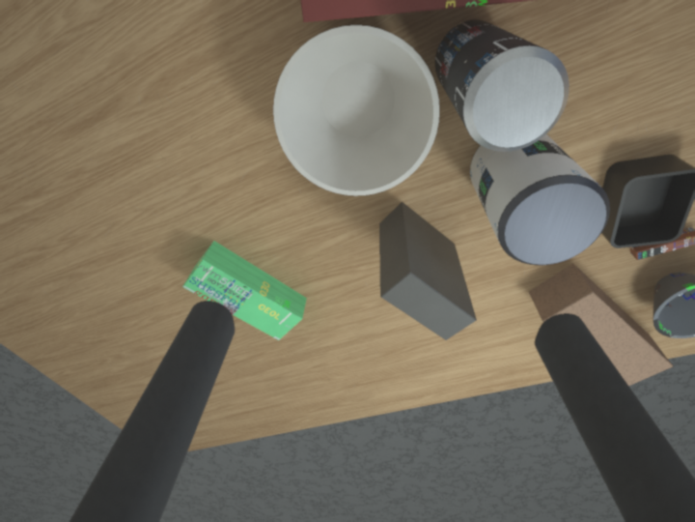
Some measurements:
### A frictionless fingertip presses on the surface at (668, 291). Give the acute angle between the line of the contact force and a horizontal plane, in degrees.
27

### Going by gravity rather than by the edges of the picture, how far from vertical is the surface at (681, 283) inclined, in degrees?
27

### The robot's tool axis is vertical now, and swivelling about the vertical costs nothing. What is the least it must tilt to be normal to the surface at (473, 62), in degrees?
90

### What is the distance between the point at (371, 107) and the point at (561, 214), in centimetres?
17.5

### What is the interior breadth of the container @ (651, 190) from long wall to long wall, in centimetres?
5.4

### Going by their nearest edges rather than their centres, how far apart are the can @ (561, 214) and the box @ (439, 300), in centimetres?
5.6

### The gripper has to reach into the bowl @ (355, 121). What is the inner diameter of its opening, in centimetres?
11.4

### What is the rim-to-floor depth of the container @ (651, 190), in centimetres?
3.0

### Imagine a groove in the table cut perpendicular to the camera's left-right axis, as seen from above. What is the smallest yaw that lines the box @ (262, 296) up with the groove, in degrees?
55

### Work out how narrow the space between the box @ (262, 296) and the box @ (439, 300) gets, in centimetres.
13.7

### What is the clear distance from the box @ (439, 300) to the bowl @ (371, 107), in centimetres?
4.5

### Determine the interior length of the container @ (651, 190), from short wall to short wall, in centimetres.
6.8

